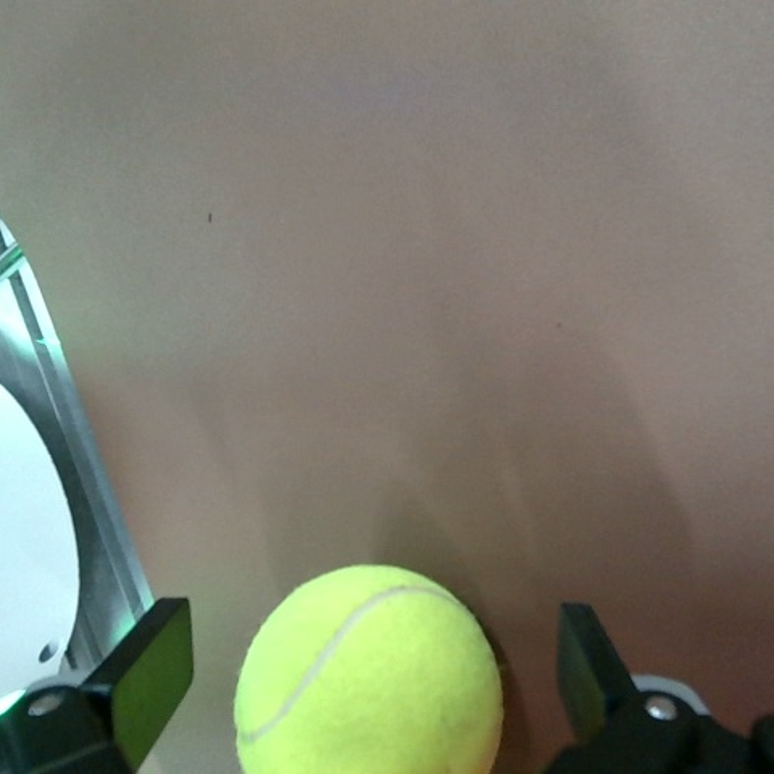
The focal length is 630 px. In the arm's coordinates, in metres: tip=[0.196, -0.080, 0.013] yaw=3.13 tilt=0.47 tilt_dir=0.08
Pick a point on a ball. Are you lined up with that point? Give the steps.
Ball: at (370, 676)
Going straight down, the gripper lands at: (380, 616)
Offset right in the image ≈ 0.014 m
Offset up in the image ≈ 0.004 m
Image right, in the arm's axes = (cos(yaw), sin(yaw)) = (cos(3.13), sin(3.13)) = (-1.000, 0.012)
Image up, in the arm's axes = (-sin(yaw), cos(yaw)) = (-0.012, -1.000)
Move = offset right × image right + offset up × image up = 0.014 × (-1.000, 0.012) + 0.004 × (-0.012, -1.000) = (-0.014, -0.004) m
Goal = tip + move = (0.196, -0.080) + (-0.014, -0.004) = (0.182, -0.084) m
Distance to move = √((-0.014)² + (-0.004)²) = 0.015 m
Lined up (within 0.02 m)? 0.015 < 0.02, so yes
